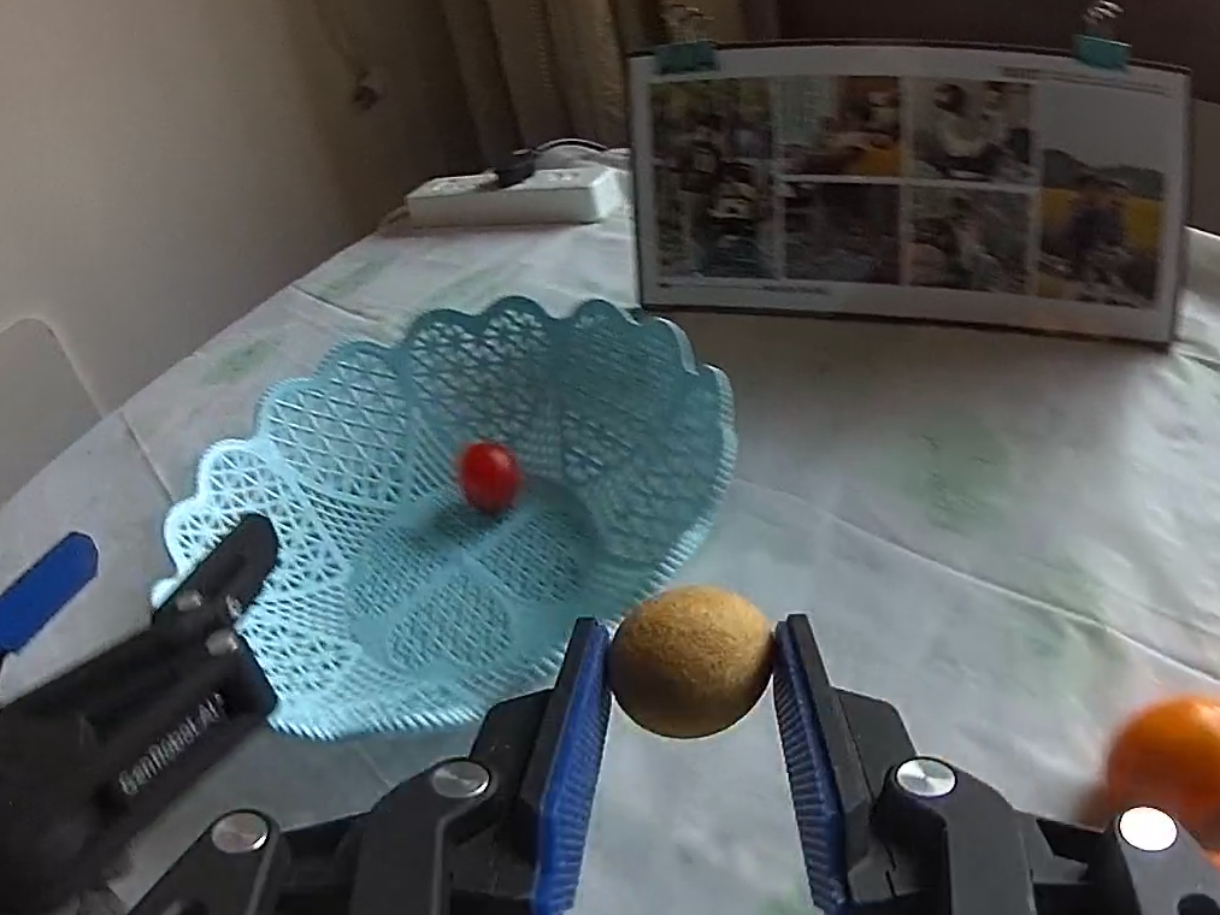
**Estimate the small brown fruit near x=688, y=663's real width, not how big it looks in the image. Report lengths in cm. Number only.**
2.5

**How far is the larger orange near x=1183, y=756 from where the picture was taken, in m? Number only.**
0.146

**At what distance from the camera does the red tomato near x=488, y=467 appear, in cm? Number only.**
28.5

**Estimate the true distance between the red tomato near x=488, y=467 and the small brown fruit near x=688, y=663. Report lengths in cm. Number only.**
19.8

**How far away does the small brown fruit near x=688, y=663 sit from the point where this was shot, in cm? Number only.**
10.6

